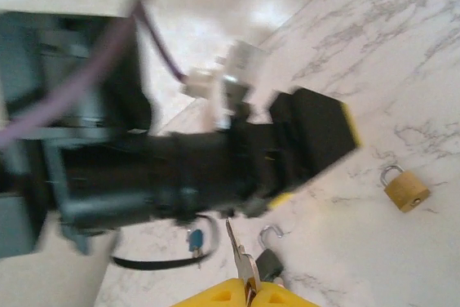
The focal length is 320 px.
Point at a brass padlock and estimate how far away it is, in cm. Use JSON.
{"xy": [405, 188], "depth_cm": 24.0}
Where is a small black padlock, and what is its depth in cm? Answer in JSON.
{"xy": [269, 264], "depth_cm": 31.6}
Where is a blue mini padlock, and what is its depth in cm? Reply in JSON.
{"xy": [195, 240], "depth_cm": 46.1}
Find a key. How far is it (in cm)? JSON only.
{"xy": [241, 259], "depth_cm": 10.0}
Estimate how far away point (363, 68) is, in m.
0.354
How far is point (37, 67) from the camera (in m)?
0.142
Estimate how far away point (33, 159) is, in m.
0.160
